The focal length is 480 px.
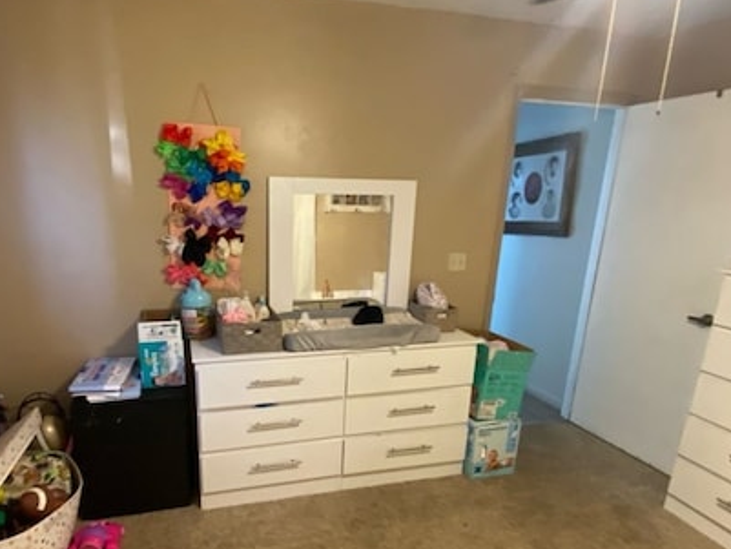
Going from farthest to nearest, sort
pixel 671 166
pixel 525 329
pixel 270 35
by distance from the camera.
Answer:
pixel 525 329 → pixel 671 166 → pixel 270 35

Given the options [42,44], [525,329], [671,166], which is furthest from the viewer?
[525,329]

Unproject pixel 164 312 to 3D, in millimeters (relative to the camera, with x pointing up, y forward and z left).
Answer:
(-201, 2320, 1037)

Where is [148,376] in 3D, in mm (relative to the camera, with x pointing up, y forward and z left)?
(-453, 1955, 963)

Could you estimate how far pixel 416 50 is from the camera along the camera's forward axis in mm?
2637

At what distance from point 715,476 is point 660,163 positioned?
159cm

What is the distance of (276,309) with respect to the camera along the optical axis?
2.49 meters

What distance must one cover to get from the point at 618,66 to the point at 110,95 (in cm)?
274

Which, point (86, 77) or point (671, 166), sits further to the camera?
point (671, 166)

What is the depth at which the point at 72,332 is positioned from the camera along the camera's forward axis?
7.12ft

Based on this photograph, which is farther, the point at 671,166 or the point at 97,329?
the point at 671,166

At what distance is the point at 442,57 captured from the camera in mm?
2692

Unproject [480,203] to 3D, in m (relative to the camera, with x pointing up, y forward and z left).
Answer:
(0.38, 2.91, -0.62)

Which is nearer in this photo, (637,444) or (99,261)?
(99,261)

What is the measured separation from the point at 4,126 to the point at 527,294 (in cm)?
343

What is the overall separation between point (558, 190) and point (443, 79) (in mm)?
1289

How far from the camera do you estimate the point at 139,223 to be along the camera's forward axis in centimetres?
223

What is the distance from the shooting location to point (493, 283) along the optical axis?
9.91 ft

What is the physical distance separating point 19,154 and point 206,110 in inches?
33.9

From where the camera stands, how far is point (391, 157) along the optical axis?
2.68 metres

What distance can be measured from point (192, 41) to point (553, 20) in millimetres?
1853

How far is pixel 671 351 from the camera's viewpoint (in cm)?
275

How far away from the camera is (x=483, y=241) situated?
116 inches
